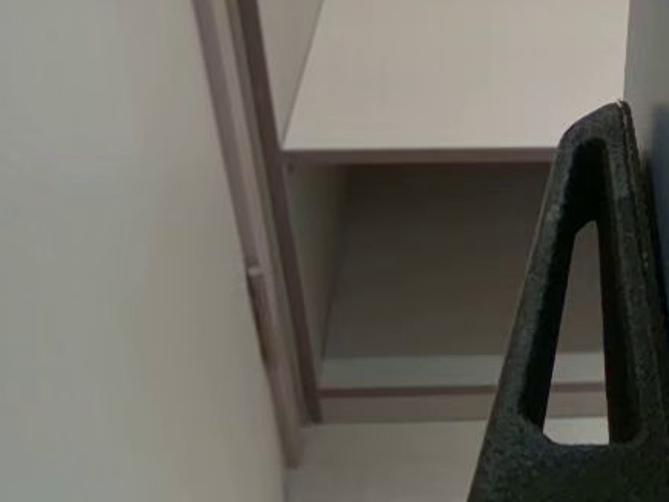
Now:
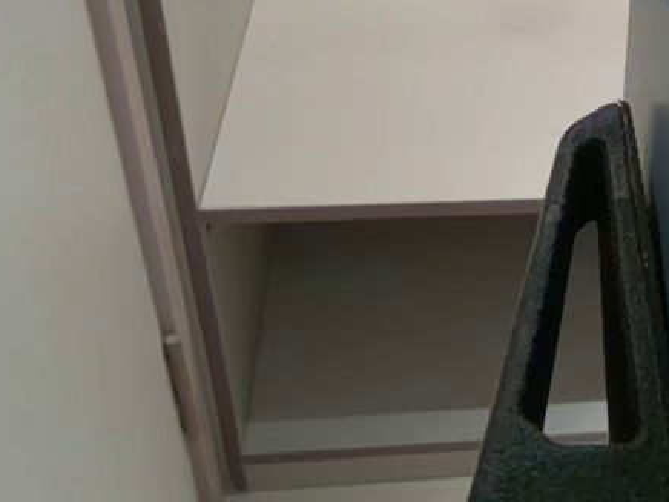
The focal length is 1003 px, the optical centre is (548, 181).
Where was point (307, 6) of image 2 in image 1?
out of view
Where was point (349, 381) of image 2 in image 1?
[419, 323]
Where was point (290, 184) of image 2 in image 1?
[367, 129]
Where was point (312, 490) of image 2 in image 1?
[382, 425]
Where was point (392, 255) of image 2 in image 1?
[462, 206]
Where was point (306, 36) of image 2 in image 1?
out of view
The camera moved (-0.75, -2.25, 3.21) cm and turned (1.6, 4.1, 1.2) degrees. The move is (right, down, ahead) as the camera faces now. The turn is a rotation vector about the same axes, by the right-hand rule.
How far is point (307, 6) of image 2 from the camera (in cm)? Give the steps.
Same point in image 1: out of view, so can't triangulate
Depth by eye ≈ 125.7 cm
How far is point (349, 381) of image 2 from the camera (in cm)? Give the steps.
Same point in image 1: (419, 323)
Lens distortion: small
With the camera's turn undone = (419, 323) rotated by (-1.6, -4.1, -1.2) degrees = (348, 357)
Disparity in y = 357 - 381 = -24 px
Pixels from centre = 357 - 181 = 176 px
Depth = (focal length · move down - pixels from centre · move ahead) / disparity = (1003 · (-2.25) - 176 · 3.21) / (-24) = (-2256.75 - 564.96) / (-24) = -2821.71 / (-24) = 117.6 cm
